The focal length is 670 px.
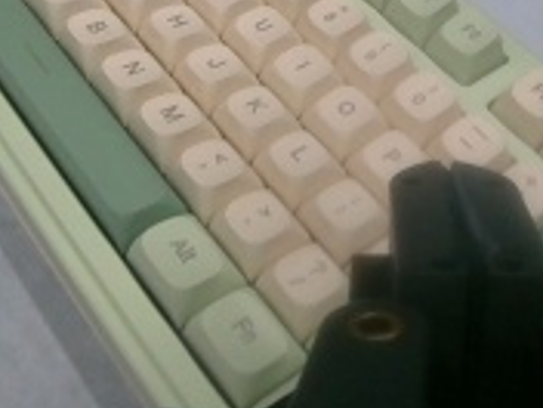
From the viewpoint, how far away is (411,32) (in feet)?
0.642

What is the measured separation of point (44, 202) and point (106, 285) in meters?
0.028

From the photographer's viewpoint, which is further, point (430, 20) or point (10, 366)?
point (430, 20)

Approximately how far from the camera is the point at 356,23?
0.191 m

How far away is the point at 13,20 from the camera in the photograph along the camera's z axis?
0.195 metres

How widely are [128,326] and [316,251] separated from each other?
1.72 inches

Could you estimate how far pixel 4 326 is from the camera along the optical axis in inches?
6.85

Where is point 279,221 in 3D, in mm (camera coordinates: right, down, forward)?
(3, 4, 158)

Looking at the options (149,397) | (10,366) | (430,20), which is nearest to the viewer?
(149,397)

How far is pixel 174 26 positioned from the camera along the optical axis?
0.194 metres

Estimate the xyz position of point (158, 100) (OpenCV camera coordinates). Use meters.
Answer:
(-0.027, -0.026, 0.178)

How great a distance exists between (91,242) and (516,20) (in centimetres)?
18.2

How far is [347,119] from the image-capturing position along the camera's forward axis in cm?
17.5

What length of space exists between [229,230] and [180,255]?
1.2 cm

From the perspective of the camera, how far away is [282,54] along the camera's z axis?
19.1 cm

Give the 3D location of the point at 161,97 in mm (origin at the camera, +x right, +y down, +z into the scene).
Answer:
(-27, -27, 179)

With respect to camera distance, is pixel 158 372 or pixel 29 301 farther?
pixel 29 301

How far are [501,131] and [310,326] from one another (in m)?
0.077

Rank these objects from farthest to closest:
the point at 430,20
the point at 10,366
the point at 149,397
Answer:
the point at 430,20 → the point at 10,366 → the point at 149,397

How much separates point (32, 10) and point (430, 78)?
11.6 centimetres

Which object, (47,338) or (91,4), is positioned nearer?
(47,338)

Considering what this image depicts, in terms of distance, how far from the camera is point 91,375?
167 mm

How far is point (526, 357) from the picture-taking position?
0.074 m
